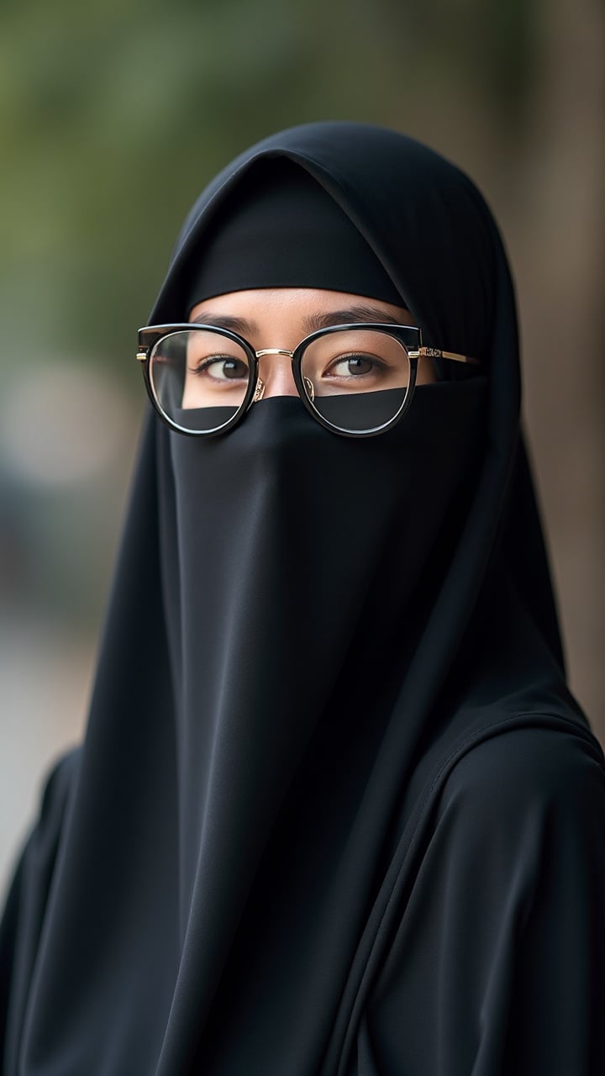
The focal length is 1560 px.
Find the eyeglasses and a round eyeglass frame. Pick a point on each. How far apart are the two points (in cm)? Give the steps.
Eyeglasses: pixel (321, 375), depth ≈ 73.1 cm
Round eyeglass frame: pixel (295, 357), depth ≈ 72.0 cm
Gap across the image ≈ 1.4 cm
Depth gap = 73.1 − 72.0 = 1.1 cm
Total distance = √(gap across the image² + depth gap²) = √(1.4² + 1.1²) = 1.8 cm
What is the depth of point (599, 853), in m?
0.638
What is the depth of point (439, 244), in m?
0.757
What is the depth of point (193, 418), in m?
0.760
